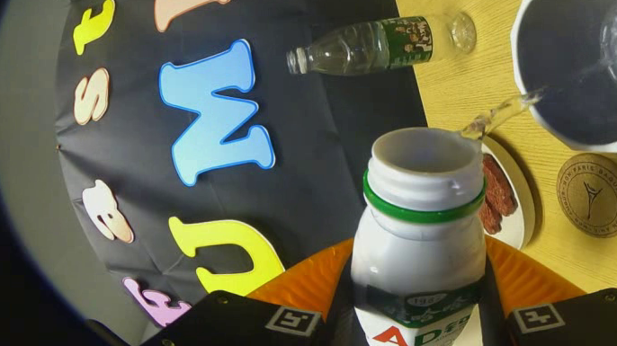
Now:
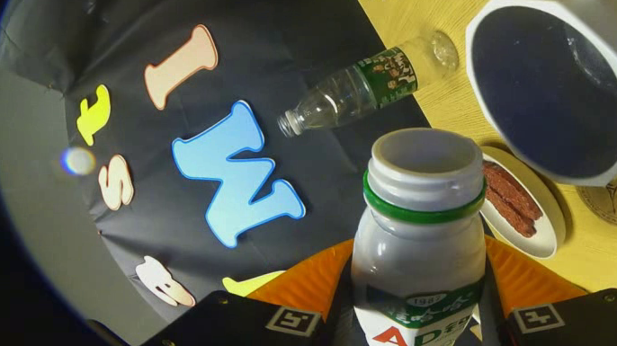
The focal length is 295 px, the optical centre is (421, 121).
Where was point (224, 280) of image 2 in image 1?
[171, 220]
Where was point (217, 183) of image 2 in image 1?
[194, 116]
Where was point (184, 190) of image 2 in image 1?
[159, 116]
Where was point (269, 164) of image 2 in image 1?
[252, 106]
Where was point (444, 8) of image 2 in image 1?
out of view
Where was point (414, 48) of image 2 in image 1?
[436, 22]
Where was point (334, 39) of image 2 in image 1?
[351, 2]
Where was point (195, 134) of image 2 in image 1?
[188, 62]
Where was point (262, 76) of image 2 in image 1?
[269, 21]
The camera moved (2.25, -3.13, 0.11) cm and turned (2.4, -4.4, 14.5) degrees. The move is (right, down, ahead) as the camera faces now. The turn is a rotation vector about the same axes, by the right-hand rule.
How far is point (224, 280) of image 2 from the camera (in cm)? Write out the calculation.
In image 1: (171, 220)
Lens distortion: too large to triangulate
Depth by eye ≈ 55.4 cm
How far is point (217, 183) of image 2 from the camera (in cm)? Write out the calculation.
In image 1: (194, 116)
Lens distortion: too large to triangulate
Depth by eye ≈ 62.1 cm
